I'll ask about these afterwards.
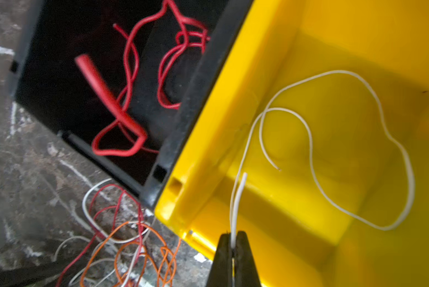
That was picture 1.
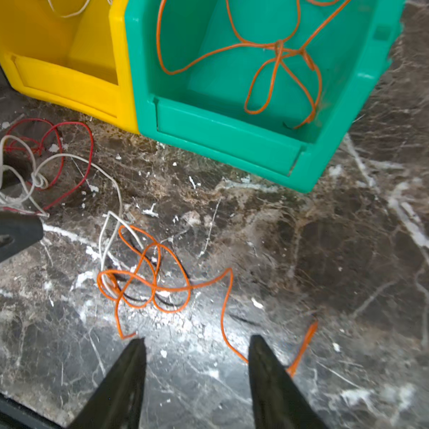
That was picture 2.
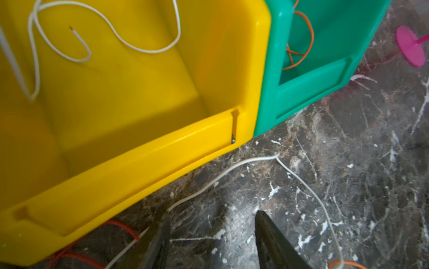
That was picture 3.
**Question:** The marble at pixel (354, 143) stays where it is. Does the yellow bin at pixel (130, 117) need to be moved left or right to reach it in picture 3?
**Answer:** right

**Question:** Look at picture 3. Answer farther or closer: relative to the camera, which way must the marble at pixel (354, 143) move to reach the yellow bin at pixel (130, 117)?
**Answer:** closer

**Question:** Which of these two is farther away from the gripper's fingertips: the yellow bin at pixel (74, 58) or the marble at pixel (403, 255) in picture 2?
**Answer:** the yellow bin

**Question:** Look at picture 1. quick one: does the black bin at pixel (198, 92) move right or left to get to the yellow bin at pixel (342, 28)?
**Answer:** right

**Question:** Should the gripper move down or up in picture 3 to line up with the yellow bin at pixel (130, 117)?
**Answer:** up

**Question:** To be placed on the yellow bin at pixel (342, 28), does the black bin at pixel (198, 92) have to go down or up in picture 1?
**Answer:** up

